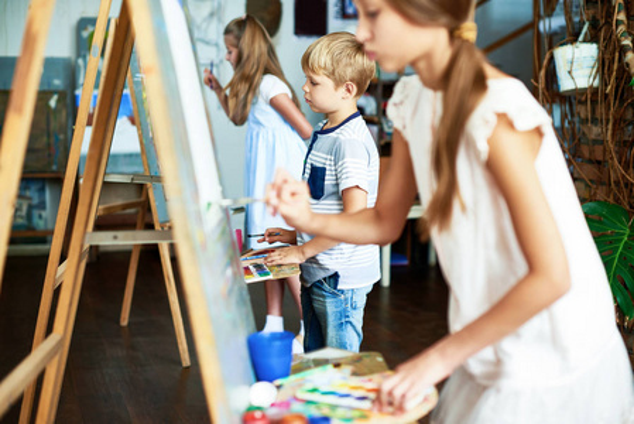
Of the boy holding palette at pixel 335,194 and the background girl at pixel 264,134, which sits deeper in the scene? The background girl is deeper.
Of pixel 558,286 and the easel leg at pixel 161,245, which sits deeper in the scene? The easel leg at pixel 161,245 is deeper.
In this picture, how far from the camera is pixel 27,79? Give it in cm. Around 204.2 cm.
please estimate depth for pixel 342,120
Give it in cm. Its depth is about 312.4 cm.
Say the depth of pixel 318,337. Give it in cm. Approximately 320.0 cm.
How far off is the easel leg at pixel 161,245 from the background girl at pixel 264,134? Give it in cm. ~59.6 cm
